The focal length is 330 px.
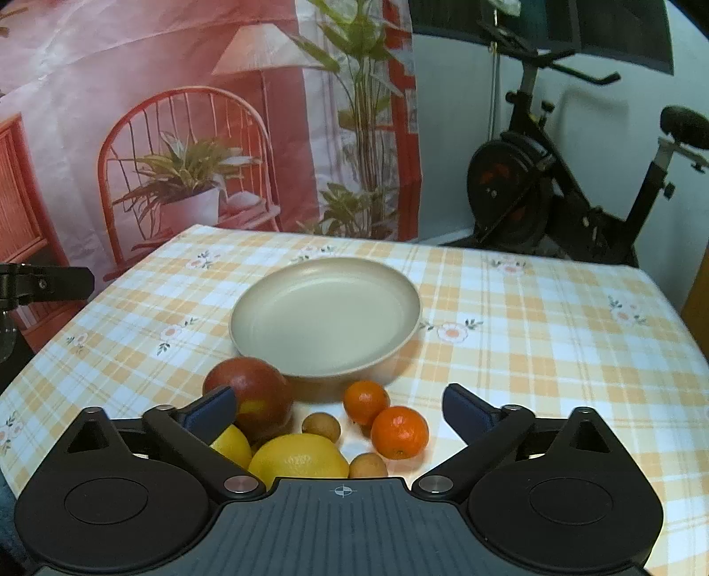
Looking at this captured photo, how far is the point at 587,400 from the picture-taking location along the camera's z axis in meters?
0.239

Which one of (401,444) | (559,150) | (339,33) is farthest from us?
(559,150)

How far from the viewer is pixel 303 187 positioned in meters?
0.827

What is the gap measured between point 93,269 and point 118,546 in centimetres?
78.1

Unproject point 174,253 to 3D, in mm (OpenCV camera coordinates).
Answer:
(-312, -106, 564)

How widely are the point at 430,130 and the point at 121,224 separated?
1.240 m

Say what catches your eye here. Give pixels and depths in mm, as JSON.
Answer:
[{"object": "lemon", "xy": [298, 459], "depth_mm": 191}, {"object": "small brown fruit", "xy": [321, 426], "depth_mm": 238}, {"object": "table", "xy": [532, 319], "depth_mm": 337}, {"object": "plate", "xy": [326, 317], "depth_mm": 370}, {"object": "red apple", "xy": [251, 392], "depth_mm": 227}]

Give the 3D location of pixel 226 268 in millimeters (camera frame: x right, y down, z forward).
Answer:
(-176, -64, 492)

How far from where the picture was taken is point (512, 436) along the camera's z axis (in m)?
0.072

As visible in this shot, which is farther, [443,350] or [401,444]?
[443,350]

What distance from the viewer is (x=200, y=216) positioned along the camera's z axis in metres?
0.701

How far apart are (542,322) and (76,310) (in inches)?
34.91

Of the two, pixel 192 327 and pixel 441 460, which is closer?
pixel 441 460

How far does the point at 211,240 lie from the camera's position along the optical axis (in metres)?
0.589

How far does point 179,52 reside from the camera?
1.539ft

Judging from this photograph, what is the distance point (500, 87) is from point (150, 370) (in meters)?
1.753

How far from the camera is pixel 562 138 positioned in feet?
3.417

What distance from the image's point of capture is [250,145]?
2.247 ft
